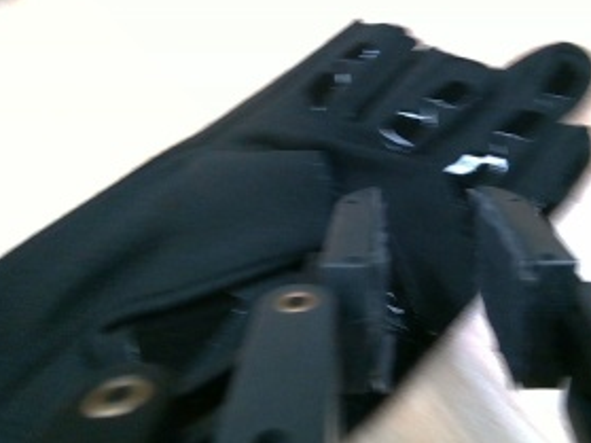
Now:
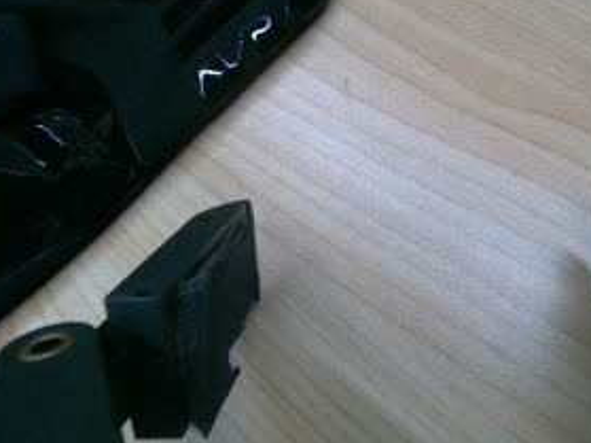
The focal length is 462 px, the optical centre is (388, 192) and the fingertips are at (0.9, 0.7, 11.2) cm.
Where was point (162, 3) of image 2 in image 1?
[444, 161]
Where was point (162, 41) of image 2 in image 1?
[446, 200]
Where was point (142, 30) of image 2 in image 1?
[426, 189]
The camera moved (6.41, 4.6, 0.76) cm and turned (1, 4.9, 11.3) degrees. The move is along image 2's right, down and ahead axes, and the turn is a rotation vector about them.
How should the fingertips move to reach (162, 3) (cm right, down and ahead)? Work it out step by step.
In image 1: (444, 161)
Lens distortion: small
Without the rotation = (444, 161) rotated by (-1, -4.9, -11.3) degrees = (398, 163)
Parallax in x = 398 − 162 = 236 px
Pixels from centre = 398 − 388 = 10 px
Depth = (focal length × move right − pixels from centre × move ahead) / parallax = (462 × 6.41 − 10 × 0.76) / 236 = (2961.42 − 7.6) / 236 = 2953.82 / 236 = 12.5 cm
Right of the camera = (x − centre x) × depth / focal length = (162 − 388) × 12.5 / 462 = -6.1 cm
Down from the camera = (y − centre y) × depth / focal length = (3 − 192) × 12.5 / 462 = -5.1 cm
From the fingertips = (right, down, depth) − fingertips = (-6.1, -5.1, 12.5) − (0.9, 0.7, 11.2) = (-7.0, -5.8, 1.3) cm
Between the fingers? no
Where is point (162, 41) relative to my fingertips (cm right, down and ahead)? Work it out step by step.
In image 1: (446, 200)
Lens distortion: small
Without the rotation = (446, 200) rotated by (-1, -4.9, -11.3) degrees = (408, 200)
Parallax in x = 408 − 162 = 246 px
Pixels from centre = 408 − 388 = 20 px
Depth = (focal length × move right − pixels from centre × move ahead) / parallax = (462 × 6.41 − 20 × 0.76) / 246 = (2961.42 − 15.2) / 246 = 2946.22 / 246 = 12.0 cm
Right of the camera = (x − centre x) × depth / focal length = (162 − 388) × 12.0 / 462 = -5.9 cm
Down from the camera = (y − centre y) × depth / focal length = (41 − 192) × 12.0 / 462 = -3.9 cm
From the fingertips = (right, down, depth) − fingertips = (-5.9, -3.9, 12.0) − (0.9, 0.7, 11.2) = (-6.8, -4.6, 0.8) cm
Between the fingers? no
